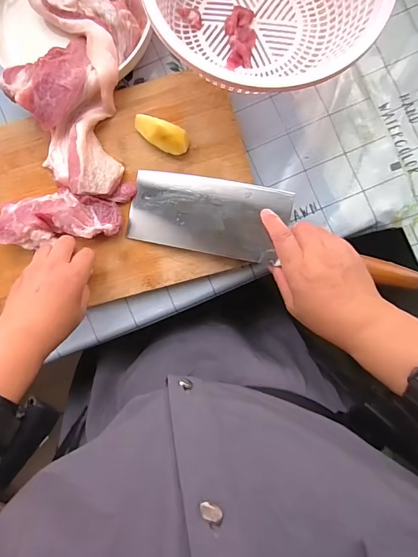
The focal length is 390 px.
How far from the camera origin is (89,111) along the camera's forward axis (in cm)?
40.5

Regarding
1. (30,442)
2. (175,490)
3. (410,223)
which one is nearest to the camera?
(175,490)

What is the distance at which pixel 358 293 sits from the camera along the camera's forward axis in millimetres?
374

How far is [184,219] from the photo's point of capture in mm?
441

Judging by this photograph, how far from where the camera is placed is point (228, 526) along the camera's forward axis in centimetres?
19.6

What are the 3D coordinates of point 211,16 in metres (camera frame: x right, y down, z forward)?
(0.003, -0.306, 0.420)

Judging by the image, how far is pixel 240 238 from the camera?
436mm

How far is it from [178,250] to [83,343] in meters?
0.169

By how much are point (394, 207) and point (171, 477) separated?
1.280 feet

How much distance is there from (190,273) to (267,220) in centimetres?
10.9

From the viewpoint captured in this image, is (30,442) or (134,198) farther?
(134,198)

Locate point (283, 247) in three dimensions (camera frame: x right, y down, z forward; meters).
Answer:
(0.070, -0.033, 0.386)

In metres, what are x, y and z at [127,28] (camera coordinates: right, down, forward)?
(-0.089, -0.276, 0.388)

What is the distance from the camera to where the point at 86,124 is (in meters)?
0.400

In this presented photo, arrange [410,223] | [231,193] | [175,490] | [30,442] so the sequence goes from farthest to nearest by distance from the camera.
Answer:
1. [410,223]
2. [231,193]
3. [30,442]
4. [175,490]

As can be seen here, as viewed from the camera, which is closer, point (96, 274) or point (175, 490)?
point (175, 490)

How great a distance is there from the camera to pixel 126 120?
42.5 centimetres

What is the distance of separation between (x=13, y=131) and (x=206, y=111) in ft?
0.764

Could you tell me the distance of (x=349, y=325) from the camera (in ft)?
1.187

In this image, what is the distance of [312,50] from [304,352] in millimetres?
352

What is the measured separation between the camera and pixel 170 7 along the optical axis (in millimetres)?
398

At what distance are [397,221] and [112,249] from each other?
13.10 inches

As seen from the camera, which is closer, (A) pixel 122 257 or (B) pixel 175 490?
(B) pixel 175 490
